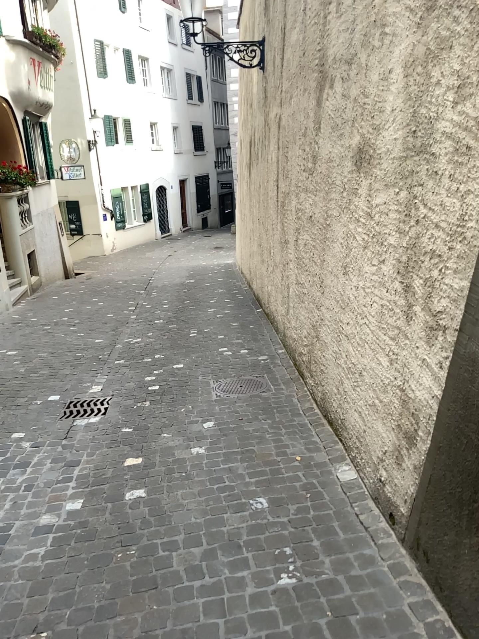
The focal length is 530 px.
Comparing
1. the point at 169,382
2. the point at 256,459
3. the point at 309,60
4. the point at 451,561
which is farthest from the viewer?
the point at 169,382

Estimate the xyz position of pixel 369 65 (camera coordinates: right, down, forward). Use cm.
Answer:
(62, -118, 253)

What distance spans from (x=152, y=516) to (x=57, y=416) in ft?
6.18

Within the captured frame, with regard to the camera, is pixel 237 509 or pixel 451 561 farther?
pixel 237 509

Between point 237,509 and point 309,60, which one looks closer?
point 237,509

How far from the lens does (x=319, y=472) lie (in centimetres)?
297

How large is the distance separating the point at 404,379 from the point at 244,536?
103 centimetres

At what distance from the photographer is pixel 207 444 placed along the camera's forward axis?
349cm

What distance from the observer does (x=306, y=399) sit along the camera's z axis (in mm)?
4219

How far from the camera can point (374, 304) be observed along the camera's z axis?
248 cm

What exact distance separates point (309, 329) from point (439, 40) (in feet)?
8.29

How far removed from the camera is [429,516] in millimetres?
1914

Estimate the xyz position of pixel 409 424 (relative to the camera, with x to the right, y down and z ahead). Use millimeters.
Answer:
(669, 438, 2082)

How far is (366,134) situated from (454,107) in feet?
2.98

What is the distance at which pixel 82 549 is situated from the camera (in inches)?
96.0

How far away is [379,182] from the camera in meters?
2.40

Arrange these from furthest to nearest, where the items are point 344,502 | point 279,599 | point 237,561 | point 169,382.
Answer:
point 169,382 > point 344,502 > point 237,561 > point 279,599

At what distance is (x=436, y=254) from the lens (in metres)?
1.84

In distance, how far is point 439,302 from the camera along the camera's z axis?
5.90 ft

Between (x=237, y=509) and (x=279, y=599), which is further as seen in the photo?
(x=237, y=509)

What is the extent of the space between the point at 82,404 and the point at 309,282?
7.06 ft

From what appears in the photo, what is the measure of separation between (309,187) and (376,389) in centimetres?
192

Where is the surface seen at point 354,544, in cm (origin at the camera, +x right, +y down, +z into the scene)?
(50, 99, 228)
